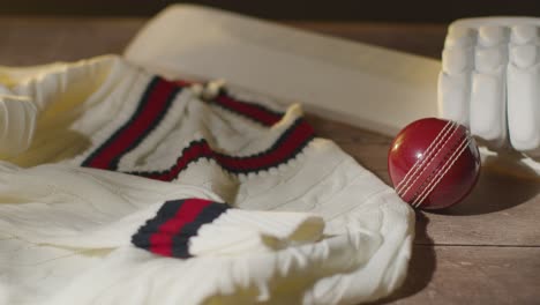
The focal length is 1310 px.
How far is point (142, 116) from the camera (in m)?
1.21
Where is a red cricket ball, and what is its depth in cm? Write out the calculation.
Position in the image: (434, 163)
Edges: (394, 186), (473, 140)
Apparent size = √((473 − 394)² + (186 − 140)²) = 91 px
Real size ≈ 7.2 cm
Distance = focal length × real size / apparent size = 1310 × 7.2 / 91 = 103.6 cm
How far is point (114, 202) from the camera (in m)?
1.02
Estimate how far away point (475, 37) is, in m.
1.08
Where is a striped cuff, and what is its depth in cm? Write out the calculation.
Position in the image: (222, 229)
Edges: (132, 238), (323, 227)
Apparent size = √((323 − 132)² + (238 − 227)²) = 191 px
Real size ≈ 13.5 cm
Distance = focal length × real size / apparent size = 1310 × 13.5 / 191 = 92.6 cm
